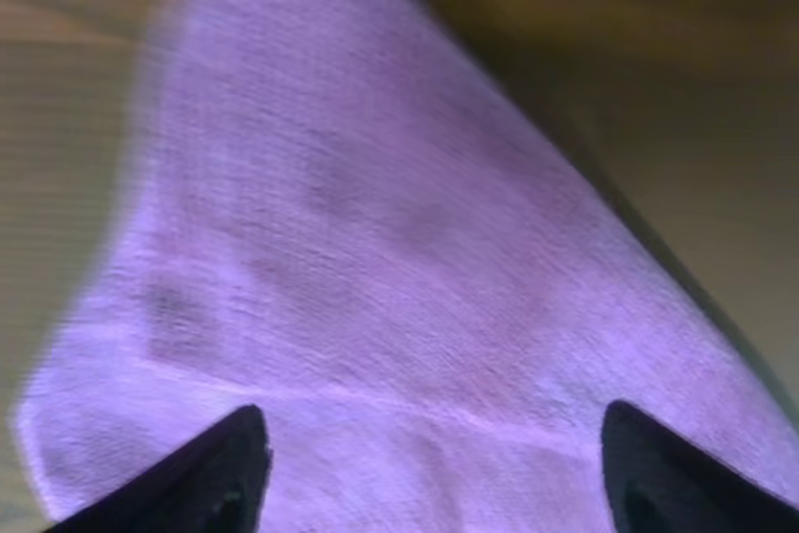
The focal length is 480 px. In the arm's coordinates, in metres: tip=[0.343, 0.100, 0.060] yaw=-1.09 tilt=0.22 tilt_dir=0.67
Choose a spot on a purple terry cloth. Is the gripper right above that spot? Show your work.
Purple terry cloth: at (373, 274)
Where the gripper would land: (435, 322)
Offset right in the picture ≈ -0.021 m
Offset up in the picture ≈ 0.016 m
Picture right, in the arm's axes = (cos(yaw), sin(yaw)) = (cos(-1.09), sin(-1.09)) = (0.462, -0.887)
Picture up, in the arm's axes = (-sin(yaw), cos(yaw)) = (0.887, 0.462)
Move = offset right * picture right + offset up * picture up = -0.021 * (0.462, -0.887) + 0.016 * (0.887, 0.462) = (0.004, 0.026) m
Goal = tip + move = (0.343, 0.100) + (0.004, 0.026) = (0.347, 0.126) m
Length of the move = sqrt(0.004^2 + 0.026^2) = 0.026 m
Lined up (within 0.02 m)? 0.026 >= 0.02, so no
